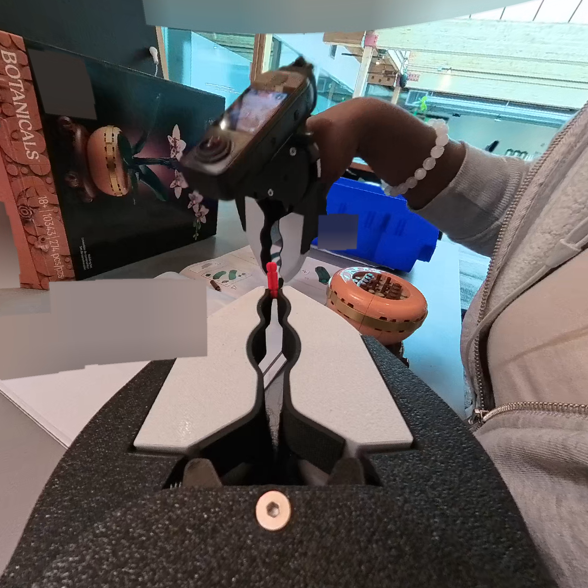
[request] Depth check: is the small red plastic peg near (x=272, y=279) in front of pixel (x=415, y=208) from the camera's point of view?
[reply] yep
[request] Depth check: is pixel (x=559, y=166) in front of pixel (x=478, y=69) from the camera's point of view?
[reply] yep
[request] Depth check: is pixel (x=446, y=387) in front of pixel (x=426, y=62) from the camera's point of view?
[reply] yep
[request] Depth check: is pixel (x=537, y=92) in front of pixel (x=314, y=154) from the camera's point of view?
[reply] nope
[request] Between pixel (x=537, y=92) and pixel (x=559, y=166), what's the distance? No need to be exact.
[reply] around 658 cm
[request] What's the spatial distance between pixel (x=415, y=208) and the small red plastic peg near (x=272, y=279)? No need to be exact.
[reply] around 24 cm
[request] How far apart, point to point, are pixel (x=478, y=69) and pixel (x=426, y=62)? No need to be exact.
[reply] around 83 cm
